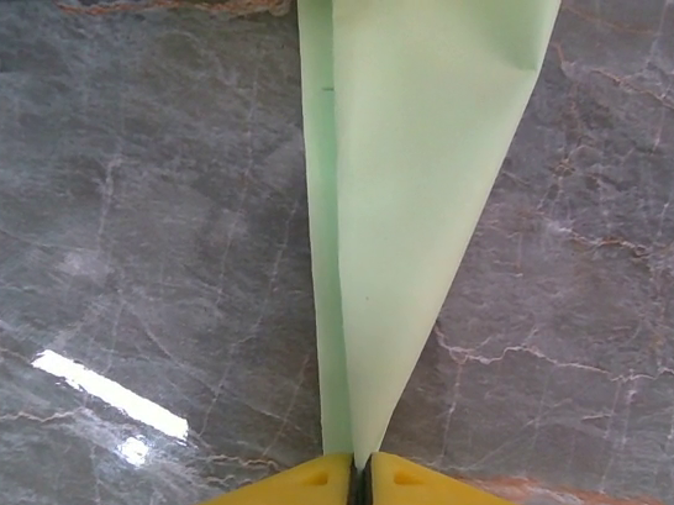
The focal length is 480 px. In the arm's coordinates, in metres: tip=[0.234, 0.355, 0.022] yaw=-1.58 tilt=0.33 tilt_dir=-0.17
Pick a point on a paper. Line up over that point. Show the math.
Paper: pixel (419, 85)
Spot straight below the gripper: (361, 455)
Offset right in the picture ≈ 0.009 m
Offset up in the picture ≈ 0.071 m
Picture right, in the arm's axes = (cos(yaw), sin(yaw)) = (cos(-1.58), sin(-1.58)) = (-0.009, -1.000)
Picture up, in the arm's axes = (-sin(yaw), cos(yaw)) = (1.000, -0.009)
Move = offset right · picture right + offset up · picture up = 0.009 · (-0.009, -1.000) + 0.071 · (1.000, -0.009) = (0.071, -0.010) m
New position = tip + move = (0.234, 0.355) + (0.071, -0.010) = (0.305, 0.345) m
Length of the move = √(0.071² + (-0.010)²) = 0.072 m
Lined up before moving (within 0.02 m)? 0.072 ≥ 0.02, so no
